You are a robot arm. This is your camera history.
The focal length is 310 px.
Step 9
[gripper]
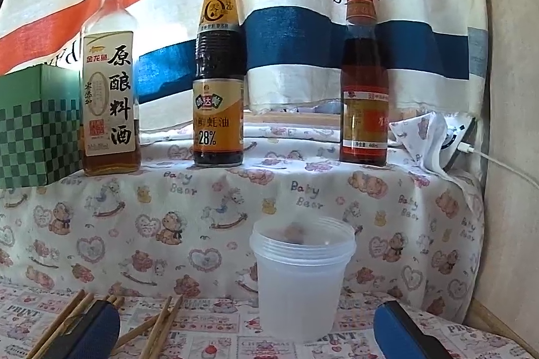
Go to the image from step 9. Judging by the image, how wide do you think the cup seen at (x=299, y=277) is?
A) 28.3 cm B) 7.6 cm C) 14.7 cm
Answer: B) 7.6 cm
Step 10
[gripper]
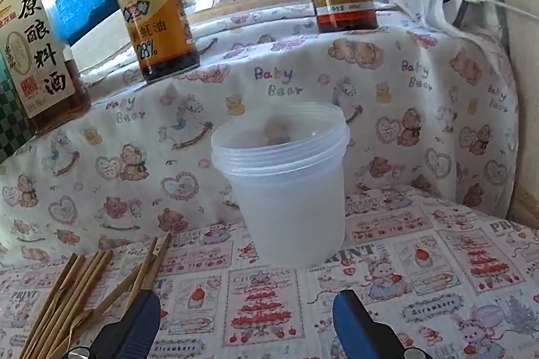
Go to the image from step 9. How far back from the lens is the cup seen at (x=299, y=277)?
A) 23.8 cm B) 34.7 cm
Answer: A) 23.8 cm
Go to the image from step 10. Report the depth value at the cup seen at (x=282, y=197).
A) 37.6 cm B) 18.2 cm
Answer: B) 18.2 cm
